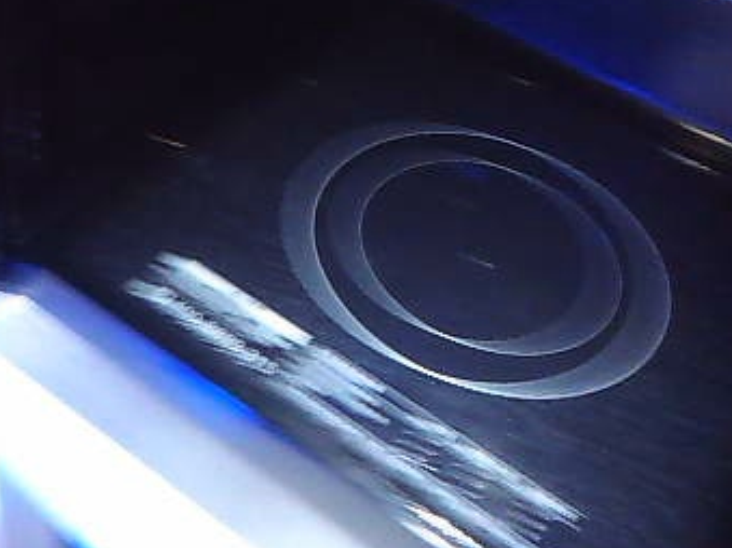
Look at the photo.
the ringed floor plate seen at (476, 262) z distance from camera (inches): 17.0
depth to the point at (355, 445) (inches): 14.1
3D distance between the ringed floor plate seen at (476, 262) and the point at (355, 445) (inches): 4.4
